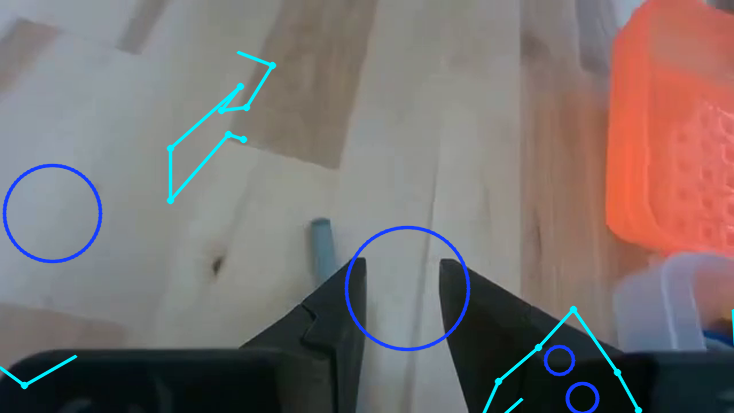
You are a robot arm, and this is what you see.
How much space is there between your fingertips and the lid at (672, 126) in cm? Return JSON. {"result_cm": 20}
